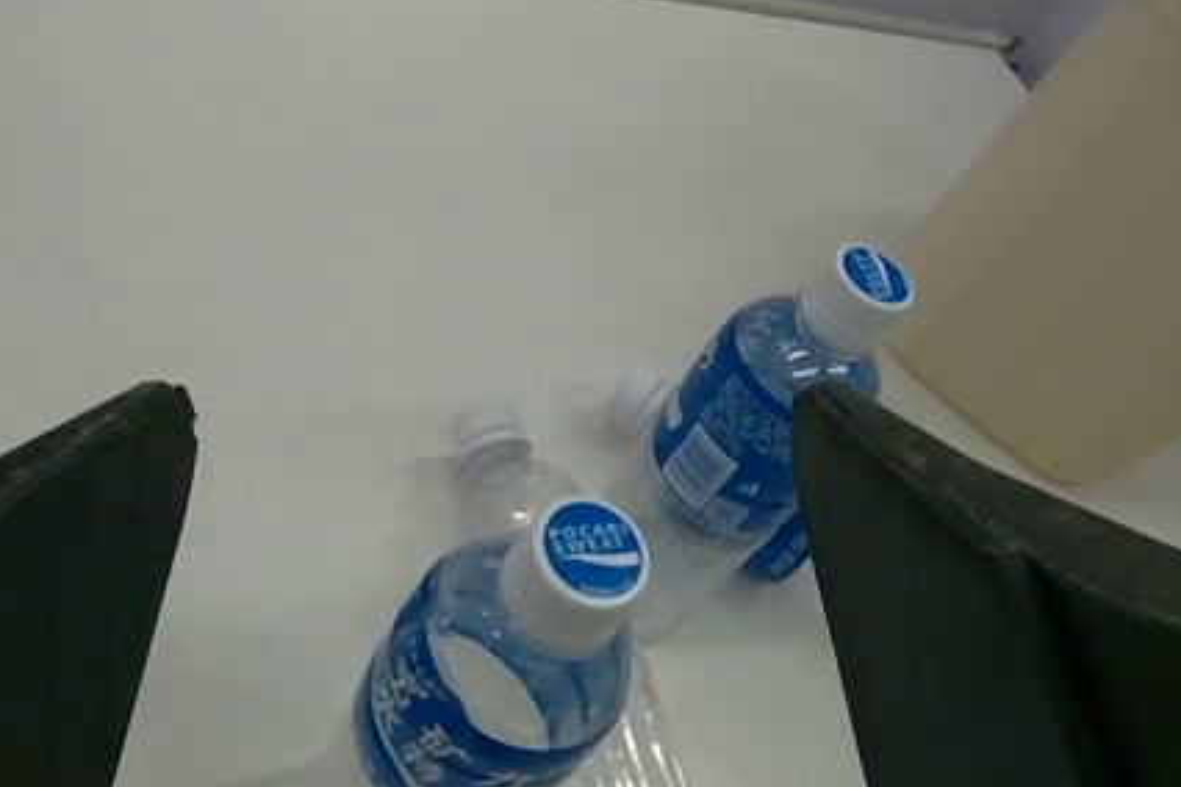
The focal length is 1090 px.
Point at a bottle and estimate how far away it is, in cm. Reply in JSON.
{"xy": [500, 674], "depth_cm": 25.7}
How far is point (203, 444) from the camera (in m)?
0.455
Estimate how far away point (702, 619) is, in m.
0.491
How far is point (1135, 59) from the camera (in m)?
0.505
